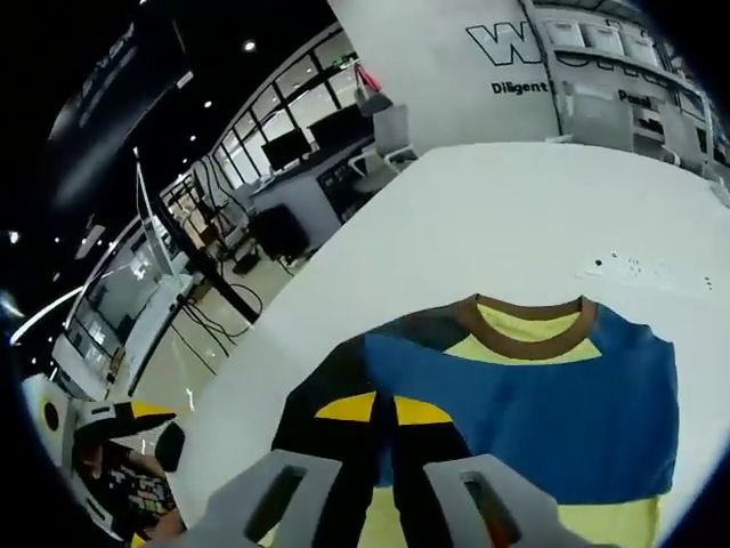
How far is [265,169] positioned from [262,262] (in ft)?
9.014

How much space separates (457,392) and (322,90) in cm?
388.9

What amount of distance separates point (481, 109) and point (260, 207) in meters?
2.395

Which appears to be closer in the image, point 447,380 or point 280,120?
point 447,380

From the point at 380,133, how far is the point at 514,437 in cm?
210.8

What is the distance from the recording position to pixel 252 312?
0.600 metres

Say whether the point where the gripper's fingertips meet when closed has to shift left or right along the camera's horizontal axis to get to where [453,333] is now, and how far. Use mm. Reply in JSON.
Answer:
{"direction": "right", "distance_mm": 61}

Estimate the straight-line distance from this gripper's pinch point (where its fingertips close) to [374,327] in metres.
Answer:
0.148

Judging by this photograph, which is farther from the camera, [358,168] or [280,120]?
[280,120]

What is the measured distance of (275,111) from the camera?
3103mm

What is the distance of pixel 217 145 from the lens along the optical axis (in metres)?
4.046

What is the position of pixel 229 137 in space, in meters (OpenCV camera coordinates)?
(-3.346, -3.352, 3.887)

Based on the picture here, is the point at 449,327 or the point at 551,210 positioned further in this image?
the point at 551,210

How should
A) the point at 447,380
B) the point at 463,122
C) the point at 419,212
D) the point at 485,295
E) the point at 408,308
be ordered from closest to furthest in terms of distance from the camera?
the point at 447,380 < the point at 485,295 < the point at 408,308 < the point at 419,212 < the point at 463,122

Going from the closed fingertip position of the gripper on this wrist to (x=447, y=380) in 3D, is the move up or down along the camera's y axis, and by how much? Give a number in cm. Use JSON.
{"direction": "down", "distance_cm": 2.3}

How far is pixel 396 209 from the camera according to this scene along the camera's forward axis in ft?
1.586

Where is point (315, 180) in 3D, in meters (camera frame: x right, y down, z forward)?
(-0.491, -0.823, 1.711)

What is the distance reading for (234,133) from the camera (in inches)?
147.80

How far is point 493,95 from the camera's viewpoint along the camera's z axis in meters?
1.477

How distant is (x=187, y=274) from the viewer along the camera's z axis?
1.124ft

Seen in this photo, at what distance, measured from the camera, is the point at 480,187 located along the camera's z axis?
42.9 cm

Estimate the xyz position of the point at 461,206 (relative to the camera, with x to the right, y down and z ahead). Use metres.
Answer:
(0.150, -0.144, 0.399)

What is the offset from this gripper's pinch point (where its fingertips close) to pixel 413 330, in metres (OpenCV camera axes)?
(0.024, -0.011, 0.111)

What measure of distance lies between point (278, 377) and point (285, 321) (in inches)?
3.97

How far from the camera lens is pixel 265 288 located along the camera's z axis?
2.210 meters

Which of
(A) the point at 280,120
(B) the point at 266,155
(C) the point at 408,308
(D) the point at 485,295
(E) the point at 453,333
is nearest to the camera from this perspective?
(E) the point at 453,333

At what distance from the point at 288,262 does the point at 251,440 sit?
7.113 feet
